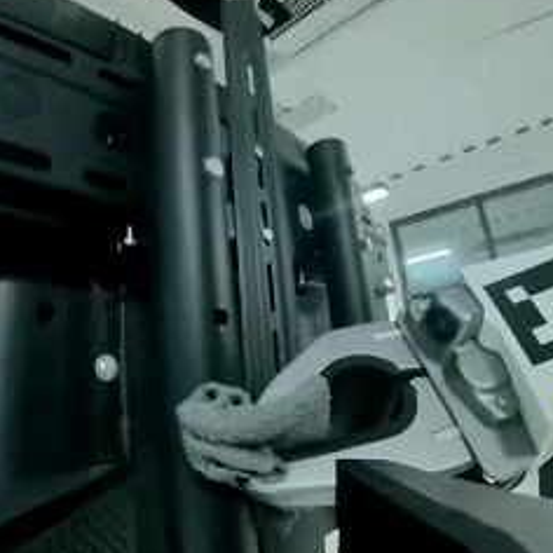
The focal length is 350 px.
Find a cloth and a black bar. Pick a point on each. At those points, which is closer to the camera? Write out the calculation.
Cloth: pixel (235, 437), depth ≈ 13.2 cm
Black bar: pixel (216, 549), depth ≈ 16.3 cm
Depths: 13.2 < 16.3
Closer to the camera: cloth
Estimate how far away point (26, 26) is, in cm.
27.2
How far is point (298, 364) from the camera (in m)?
0.186
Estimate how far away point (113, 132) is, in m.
0.225
